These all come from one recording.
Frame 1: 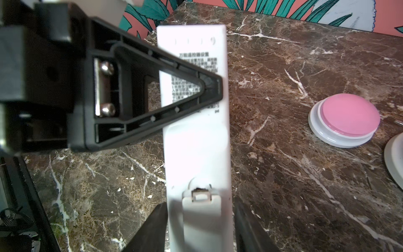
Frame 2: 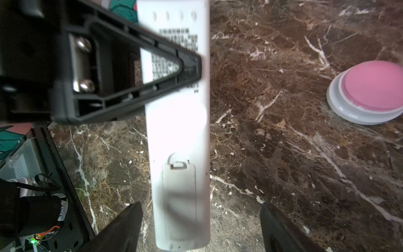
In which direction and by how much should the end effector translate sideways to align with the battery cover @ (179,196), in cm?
1.4cm left
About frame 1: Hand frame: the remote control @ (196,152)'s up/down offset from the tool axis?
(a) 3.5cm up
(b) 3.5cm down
(a)
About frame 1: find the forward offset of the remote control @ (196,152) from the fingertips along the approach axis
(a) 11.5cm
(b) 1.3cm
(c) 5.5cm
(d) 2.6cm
(b)
